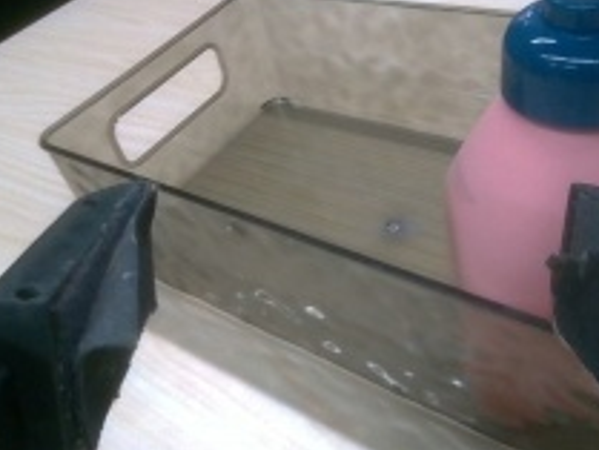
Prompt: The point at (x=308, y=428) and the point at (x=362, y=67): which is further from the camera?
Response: the point at (x=362, y=67)

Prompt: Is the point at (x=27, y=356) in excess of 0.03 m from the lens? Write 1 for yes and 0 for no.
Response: 1

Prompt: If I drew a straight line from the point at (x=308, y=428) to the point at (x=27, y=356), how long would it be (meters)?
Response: 0.180 m

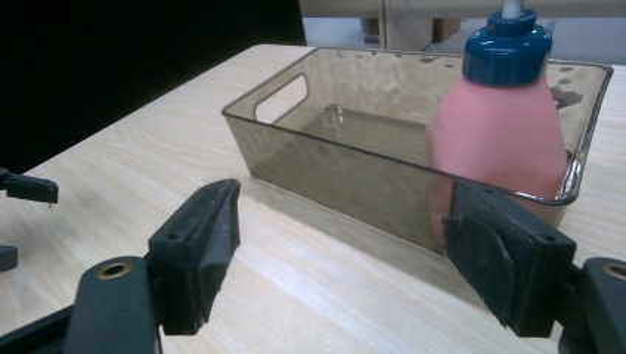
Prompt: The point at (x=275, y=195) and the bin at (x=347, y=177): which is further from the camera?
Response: the point at (x=275, y=195)

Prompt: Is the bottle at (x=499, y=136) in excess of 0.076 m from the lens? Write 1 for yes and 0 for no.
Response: 1

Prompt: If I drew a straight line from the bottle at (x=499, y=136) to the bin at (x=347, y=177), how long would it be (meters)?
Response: 0.100 m

